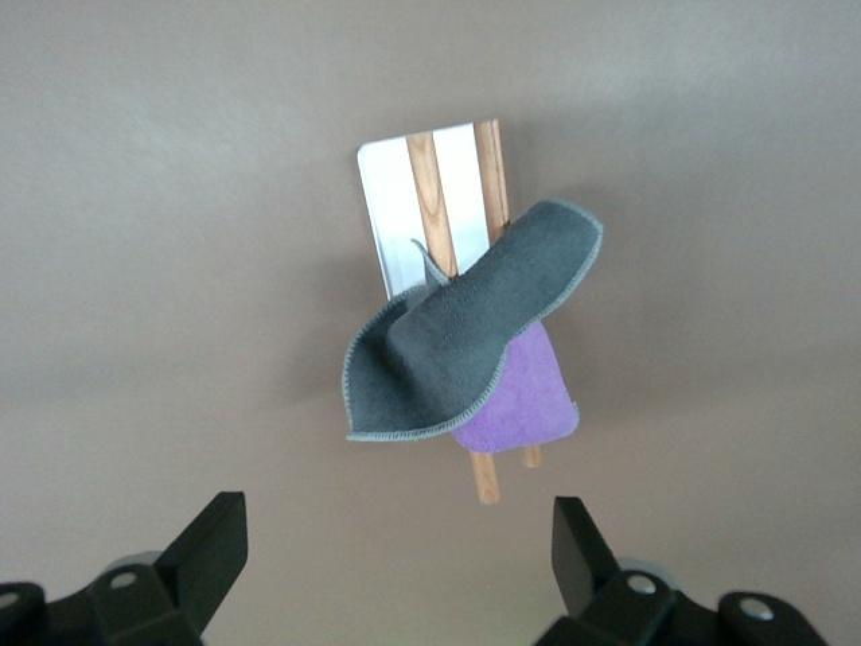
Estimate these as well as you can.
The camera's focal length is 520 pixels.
The gripper's vertical error to the towel located at column 464, row 330, expressed in its own frame, is 0.049 meters up.
The forward distance from the fingertips along the approach axis to the towel located at column 464, row 330 is 0.141 meters.
Measured left/right from the fingertips, the towel located at column 464, row 330 sits 0.027 meters right.
